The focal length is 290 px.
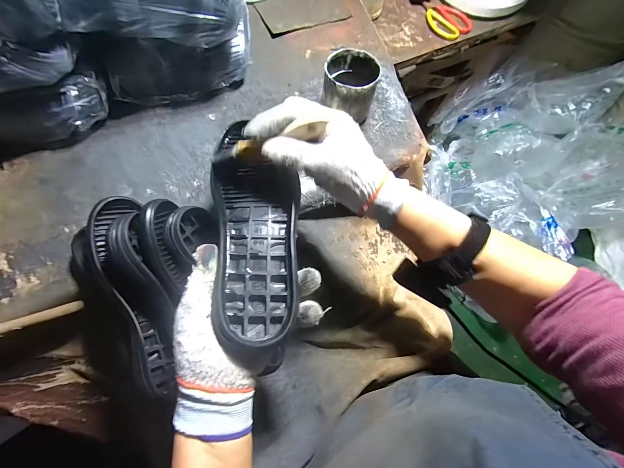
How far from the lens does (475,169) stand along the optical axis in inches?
38.41

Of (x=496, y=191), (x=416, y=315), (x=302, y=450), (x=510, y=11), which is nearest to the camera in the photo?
(x=302, y=450)

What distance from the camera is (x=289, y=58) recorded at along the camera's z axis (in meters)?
0.57

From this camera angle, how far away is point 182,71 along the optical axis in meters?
0.48

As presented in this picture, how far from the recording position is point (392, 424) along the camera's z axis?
0.921ft

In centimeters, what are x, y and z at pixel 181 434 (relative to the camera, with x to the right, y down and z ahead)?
(-11.2, 17.2, 24.7)

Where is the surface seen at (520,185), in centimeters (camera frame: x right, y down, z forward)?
(63.5, -14.8, 87.8)

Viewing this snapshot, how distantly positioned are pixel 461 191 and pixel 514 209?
0.15 m

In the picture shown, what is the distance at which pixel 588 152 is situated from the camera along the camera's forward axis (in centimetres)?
96.4

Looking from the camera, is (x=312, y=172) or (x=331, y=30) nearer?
(x=312, y=172)

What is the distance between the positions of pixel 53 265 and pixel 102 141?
0.22 meters

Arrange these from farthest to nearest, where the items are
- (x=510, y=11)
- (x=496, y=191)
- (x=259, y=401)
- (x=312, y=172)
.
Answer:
(x=496, y=191) → (x=510, y=11) → (x=259, y=401) → (x=312, y=172)

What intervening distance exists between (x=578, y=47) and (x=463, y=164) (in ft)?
1.80

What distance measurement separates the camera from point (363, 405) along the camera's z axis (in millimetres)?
351

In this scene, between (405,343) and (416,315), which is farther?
(416,315)

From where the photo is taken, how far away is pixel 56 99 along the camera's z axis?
0.42 m

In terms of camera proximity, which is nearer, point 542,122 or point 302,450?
point 302,450

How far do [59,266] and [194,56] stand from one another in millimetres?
386

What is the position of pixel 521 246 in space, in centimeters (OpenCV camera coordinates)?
(22.3, 1.4, 30.6)

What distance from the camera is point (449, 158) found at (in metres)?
1.07

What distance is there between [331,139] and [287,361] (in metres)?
0.35

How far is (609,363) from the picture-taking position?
208 mm

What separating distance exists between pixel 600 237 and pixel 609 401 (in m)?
1.26
